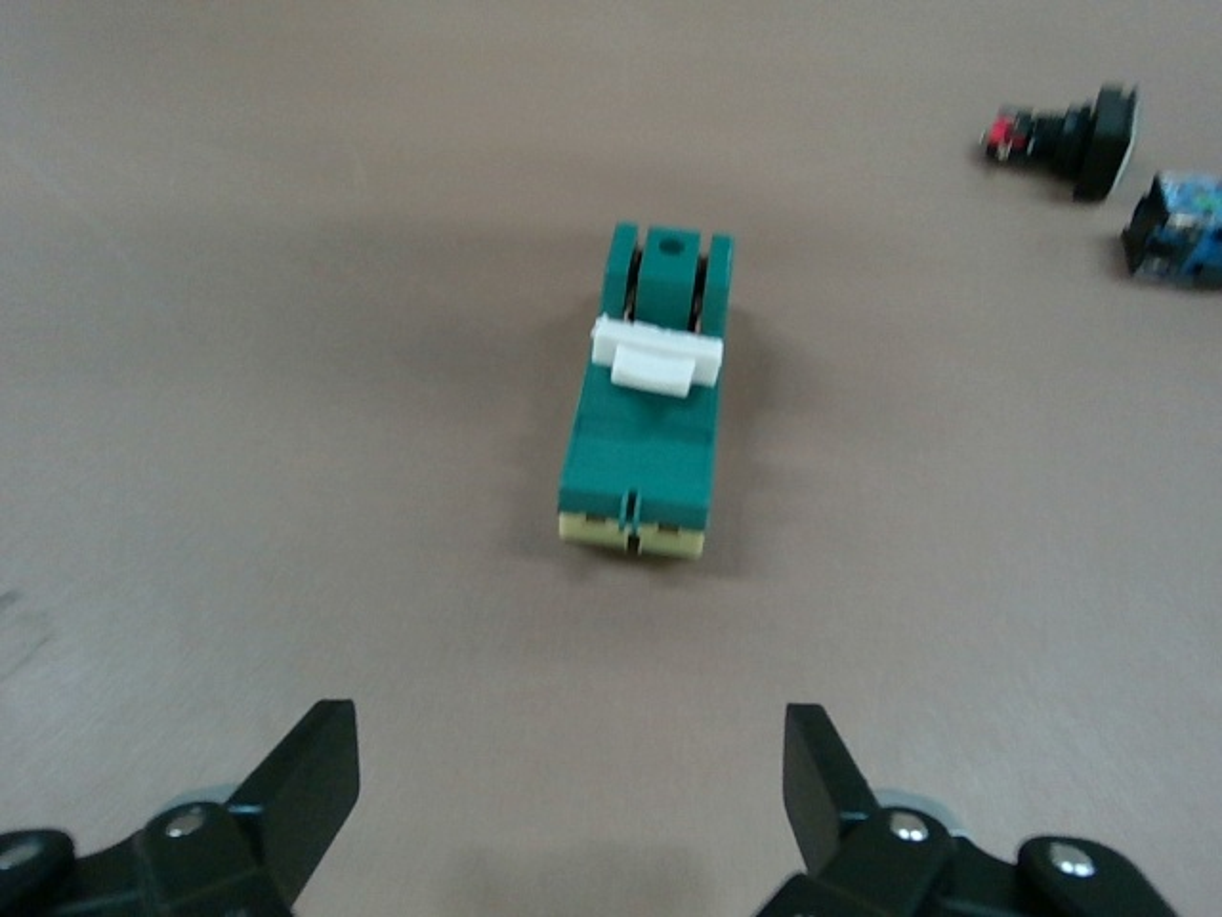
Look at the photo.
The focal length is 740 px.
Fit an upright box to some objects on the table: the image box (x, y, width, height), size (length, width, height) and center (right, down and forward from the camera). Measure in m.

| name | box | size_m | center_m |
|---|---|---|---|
| green terminal block | [558, 224, 175, 334] | [0.099, 0.042, 0.049] | [0.013, -0.023, 0.236] |

